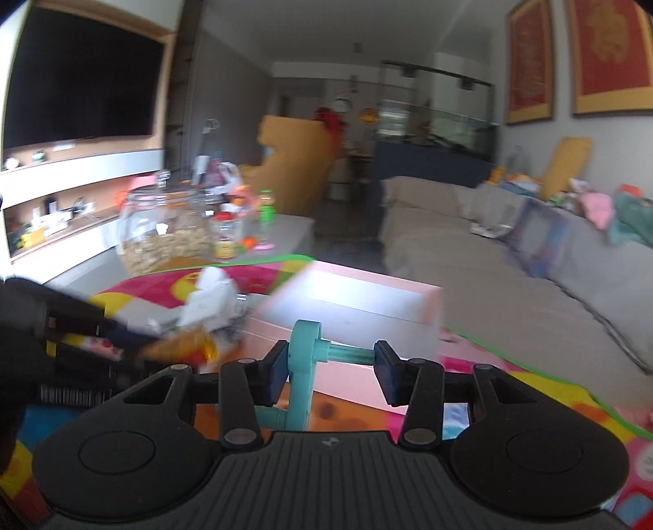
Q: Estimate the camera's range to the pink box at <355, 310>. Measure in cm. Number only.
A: 46.7
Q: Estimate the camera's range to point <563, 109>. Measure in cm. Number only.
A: 113.1
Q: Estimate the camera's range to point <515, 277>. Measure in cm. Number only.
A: 91.7
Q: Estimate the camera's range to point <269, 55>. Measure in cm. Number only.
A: 421.0
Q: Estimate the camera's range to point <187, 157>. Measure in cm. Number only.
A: 295.5
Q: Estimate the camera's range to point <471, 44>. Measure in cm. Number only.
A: 240.2
